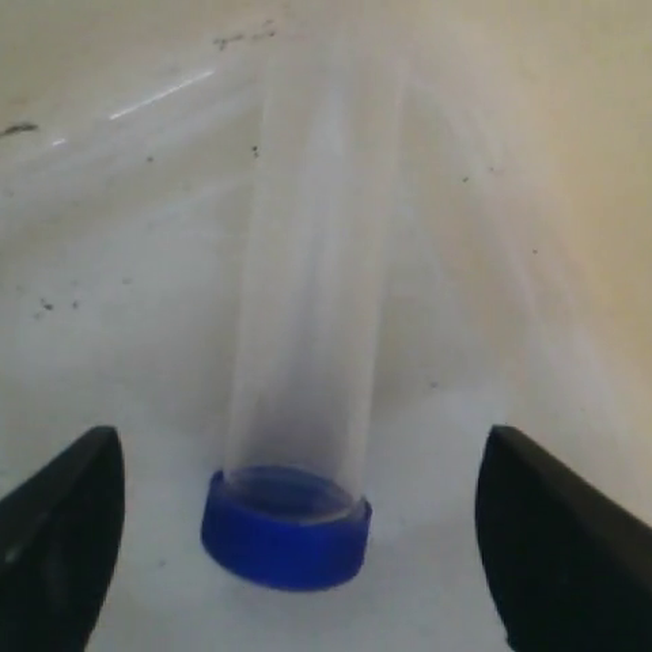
Pointing the TCP at the blue cap at (269, 544) means moving it in the image down.
